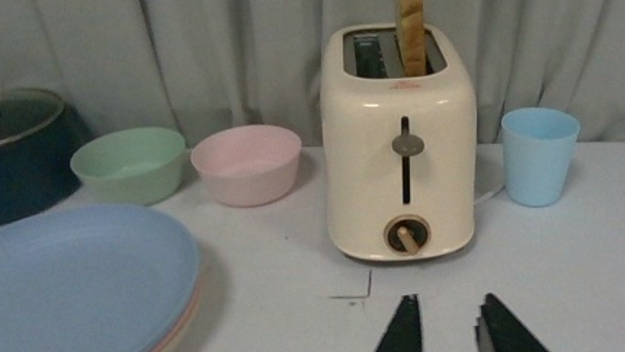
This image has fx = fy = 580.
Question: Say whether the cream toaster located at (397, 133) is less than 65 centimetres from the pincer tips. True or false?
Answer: true

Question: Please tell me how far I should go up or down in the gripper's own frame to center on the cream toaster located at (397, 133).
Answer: down: 12.4 centimetres

